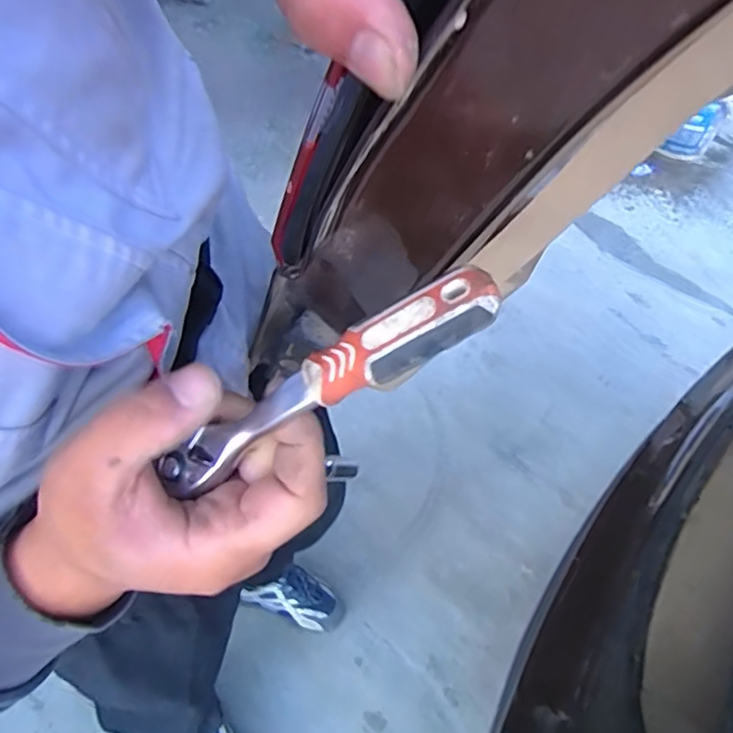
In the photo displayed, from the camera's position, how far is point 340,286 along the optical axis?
1.007 feet

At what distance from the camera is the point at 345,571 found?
1.332 m

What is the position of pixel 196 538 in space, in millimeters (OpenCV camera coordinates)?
(-61, 61, 216)

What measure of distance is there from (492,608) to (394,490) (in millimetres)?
343

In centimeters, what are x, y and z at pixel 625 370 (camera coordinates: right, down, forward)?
(75.9, 1.2, 177.6)

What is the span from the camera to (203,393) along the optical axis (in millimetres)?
216

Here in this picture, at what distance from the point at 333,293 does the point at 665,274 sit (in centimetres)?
205.0

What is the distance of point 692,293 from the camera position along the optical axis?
202.0 centimetres

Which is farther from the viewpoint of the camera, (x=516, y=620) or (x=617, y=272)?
(x=617, y=272)

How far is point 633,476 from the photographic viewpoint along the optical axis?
0.930m

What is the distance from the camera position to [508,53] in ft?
0.566

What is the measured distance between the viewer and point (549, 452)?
1548mm

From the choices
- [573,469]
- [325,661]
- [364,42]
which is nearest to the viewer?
[364,42]

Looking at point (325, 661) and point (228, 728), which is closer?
point (228, 728)

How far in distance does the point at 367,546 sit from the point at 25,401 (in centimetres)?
121.6

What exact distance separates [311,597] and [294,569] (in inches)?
2.52

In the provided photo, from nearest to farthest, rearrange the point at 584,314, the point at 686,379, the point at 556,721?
the point at 556,721 < the point at 686,379 < the point at 584,314

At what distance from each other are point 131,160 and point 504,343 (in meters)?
1.619

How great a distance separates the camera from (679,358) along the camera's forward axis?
1.812m

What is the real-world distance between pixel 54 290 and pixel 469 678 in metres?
1.223

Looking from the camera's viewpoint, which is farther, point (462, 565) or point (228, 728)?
point (462, 565)

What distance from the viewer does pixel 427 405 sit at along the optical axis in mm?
1618

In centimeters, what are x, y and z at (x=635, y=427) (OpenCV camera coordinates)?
(71.6, 16.2, 161.9)
